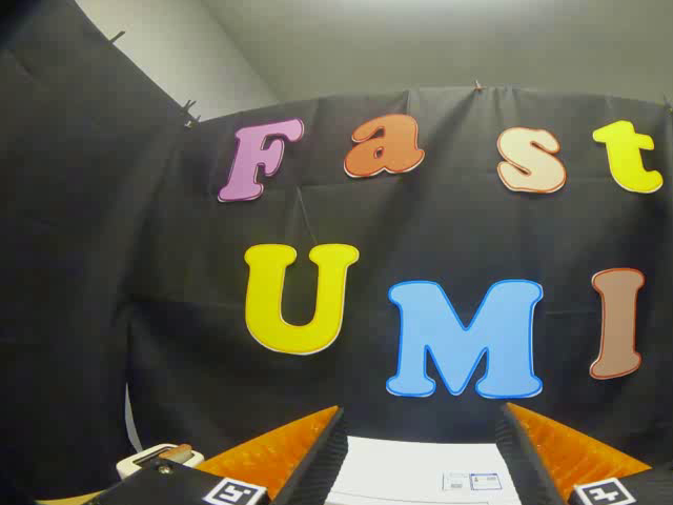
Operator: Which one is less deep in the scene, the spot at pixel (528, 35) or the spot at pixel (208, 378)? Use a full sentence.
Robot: In this photo, of the spot at pixel (528, 35) and the spot at pixel (208, 378), the one closer to the camera is the spot at pixel (208, 378).
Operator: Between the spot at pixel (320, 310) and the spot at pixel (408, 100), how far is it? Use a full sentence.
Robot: distance from the spot at pixel (408, 100) to the spot at pixel (320, 310) is roughly 0.759 m
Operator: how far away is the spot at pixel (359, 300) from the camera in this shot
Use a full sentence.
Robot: In camera coordinates, the spot at pixel (359, 300) has a depth of 0.777 m.
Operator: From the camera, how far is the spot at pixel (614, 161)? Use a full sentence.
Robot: Measured from the camera, the spot at pixel (614, 161) is 0.669 m away.
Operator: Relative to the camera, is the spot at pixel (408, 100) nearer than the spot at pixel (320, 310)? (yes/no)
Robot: no
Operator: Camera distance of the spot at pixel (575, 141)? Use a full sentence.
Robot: The estimated depth of the spot at pixel (575, 141) from the camera is 0.734 m.
